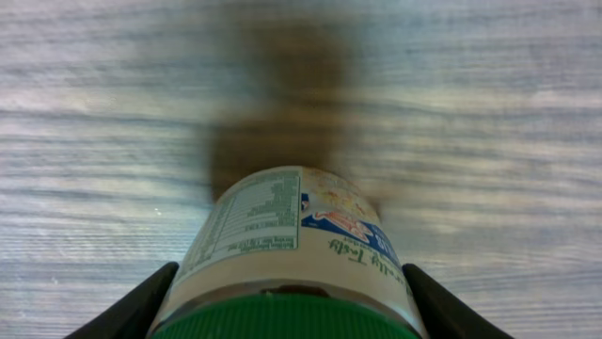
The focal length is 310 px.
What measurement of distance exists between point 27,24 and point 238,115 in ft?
0.224

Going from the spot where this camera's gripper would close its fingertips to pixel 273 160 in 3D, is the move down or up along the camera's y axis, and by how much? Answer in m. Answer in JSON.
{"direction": "up", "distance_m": 0.038}

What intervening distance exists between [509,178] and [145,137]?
5.21 inches

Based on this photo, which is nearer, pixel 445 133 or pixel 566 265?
pixel 445 133

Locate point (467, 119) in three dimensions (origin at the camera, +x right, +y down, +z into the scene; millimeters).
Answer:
(57, -17, 103)

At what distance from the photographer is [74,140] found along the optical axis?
0.107 meters

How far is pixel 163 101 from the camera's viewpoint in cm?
10.1

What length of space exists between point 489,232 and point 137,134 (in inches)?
5.45

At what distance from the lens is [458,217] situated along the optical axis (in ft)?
0.389

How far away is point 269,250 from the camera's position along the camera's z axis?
7.2cm

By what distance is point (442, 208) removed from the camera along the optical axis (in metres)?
0.117

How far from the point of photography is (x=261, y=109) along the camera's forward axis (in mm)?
102

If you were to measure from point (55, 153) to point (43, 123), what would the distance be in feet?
0.035

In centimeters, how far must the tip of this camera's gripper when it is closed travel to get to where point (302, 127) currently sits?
5.0

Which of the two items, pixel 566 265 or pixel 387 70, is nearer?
pixel 387 70

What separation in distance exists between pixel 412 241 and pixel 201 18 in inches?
4.36

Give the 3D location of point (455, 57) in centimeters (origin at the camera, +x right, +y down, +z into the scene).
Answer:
(5.0, -3.5, 9.6)

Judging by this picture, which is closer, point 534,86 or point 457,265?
point 534,86

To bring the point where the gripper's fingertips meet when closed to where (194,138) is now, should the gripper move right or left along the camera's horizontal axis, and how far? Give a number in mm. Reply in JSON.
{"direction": "left", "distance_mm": 36}

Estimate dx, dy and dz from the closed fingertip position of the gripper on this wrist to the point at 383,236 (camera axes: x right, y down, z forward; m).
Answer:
(0.027, -0.013, 0.002)

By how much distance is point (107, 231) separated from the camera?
0.122 m

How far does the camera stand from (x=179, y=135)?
106 millimetres

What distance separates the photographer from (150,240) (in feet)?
0.404

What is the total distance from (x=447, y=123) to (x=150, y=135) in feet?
0.337

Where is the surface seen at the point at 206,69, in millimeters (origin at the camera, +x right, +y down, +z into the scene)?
(-29, -32, 97)
